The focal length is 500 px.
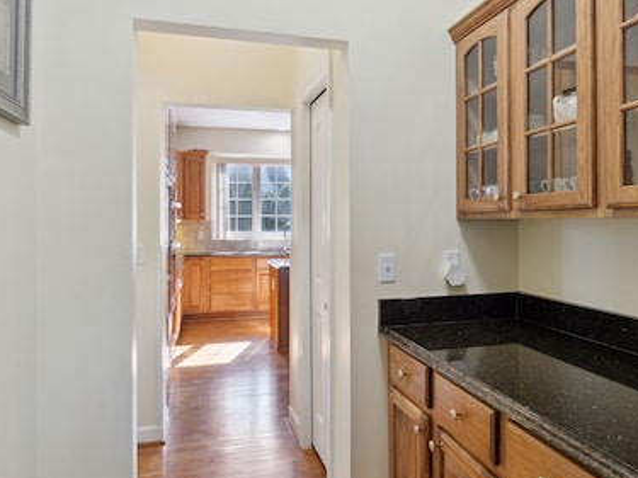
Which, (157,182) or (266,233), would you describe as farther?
(266,233)

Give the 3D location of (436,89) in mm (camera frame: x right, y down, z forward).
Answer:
(491, -622, 2052)

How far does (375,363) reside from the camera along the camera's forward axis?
204 centimetres

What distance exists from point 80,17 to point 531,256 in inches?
76.7

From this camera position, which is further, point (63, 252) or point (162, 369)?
point (162, 369)

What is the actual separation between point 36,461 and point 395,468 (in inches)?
50.5

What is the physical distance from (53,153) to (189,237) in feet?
18.6

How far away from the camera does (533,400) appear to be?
1185 millimetres

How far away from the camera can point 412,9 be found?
202 centimetres

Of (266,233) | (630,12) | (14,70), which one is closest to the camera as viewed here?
(630,12)

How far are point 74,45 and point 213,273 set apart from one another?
5298mm

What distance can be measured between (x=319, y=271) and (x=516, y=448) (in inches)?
68.4

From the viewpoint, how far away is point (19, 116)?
5.07ft

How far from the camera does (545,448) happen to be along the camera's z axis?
109cm

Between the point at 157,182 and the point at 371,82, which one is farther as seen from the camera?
the point at 157,182

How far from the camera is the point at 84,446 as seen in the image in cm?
184

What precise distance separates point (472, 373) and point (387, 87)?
1.17m

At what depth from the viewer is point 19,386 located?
1.62 metres

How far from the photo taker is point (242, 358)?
5.07 meters

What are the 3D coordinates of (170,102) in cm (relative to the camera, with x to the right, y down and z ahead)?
(-87, -81, 303)

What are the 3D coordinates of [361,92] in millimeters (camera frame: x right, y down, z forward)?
(173, -584, 1987)

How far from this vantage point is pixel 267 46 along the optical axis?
10.2ft

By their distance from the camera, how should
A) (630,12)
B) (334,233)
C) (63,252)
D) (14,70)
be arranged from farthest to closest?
(334,233), (63,252), (14,70), (630,12)
